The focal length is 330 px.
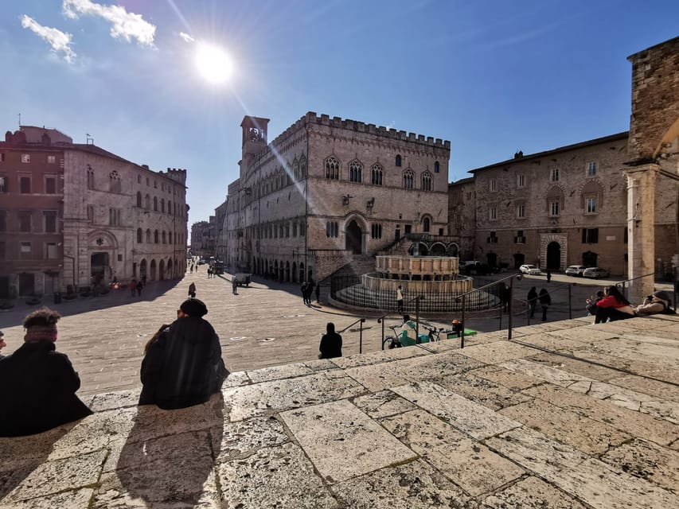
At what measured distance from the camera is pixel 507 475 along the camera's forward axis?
230cm

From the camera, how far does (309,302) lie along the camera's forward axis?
67.4 ft

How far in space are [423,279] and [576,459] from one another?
1562 cm

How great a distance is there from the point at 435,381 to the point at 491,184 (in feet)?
140

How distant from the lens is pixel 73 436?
9.30 ft

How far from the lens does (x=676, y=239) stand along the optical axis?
2659 cm

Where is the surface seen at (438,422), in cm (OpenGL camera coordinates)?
(91, -154, -305)

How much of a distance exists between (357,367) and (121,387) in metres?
6.58

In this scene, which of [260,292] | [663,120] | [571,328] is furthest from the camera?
[260,292]

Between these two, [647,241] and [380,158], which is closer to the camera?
[647,241]

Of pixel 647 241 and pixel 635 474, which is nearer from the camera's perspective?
pixel 635 474

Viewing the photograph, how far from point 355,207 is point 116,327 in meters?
24.1

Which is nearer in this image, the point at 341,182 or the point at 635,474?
the point at 635,474

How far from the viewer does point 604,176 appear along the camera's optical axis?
31.1 meters

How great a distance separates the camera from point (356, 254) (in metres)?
35.4

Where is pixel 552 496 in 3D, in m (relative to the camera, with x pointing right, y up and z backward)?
(1.35, -1.53, -2.10)

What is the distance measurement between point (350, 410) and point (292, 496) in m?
1.20

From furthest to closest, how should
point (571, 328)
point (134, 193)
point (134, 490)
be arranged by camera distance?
point (134, 193), point (571, 328), point (134, 490)

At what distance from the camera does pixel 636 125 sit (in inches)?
448

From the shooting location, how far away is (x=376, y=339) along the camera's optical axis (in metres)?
11.9

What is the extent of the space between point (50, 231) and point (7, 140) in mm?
8650

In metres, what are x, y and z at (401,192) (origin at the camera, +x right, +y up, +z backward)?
(6.90, 6.94, -36.91)

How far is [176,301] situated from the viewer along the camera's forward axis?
76.3 feet
